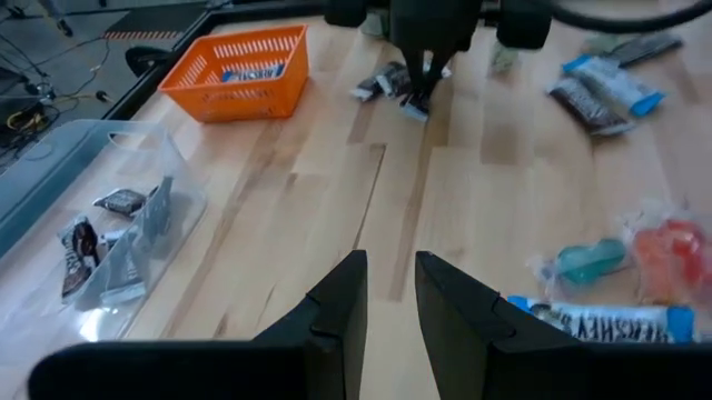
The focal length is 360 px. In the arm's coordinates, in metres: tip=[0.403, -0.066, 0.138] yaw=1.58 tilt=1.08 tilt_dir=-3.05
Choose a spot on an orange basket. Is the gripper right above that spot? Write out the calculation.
Orange basket: at (239, 71)
Spot straight below the gripper: (413, 389)
Error right in the picture ~ -0.187 m
Error up in the picture ~ 0.380 m
Picture right, in the arm's axes = (cos(yaw), sin(yaw)) = (cos(1.58), sin(1.58)) = (-0.009, 1.000)
Picture up, in the arm's axes = (-sin(yaw), cos(yaw)) = (-1.000, -0.009)
Move = error right * picture right + error up * picture up = -0.187 * (-0.009, 1.000) + 0.380 * (-1.000, -0.009) = (-0.378, -0.190) m
Target = tip + move = (0.403, -0.066) + (-0.378, -0.190) = (0.025, -0.256) m
Distance to move = sqrt((-0.378)**2 + (-0.190)**2) = 0.423 m
Lined up (within 0.02 m)? 0.423 >= 0.02, so no
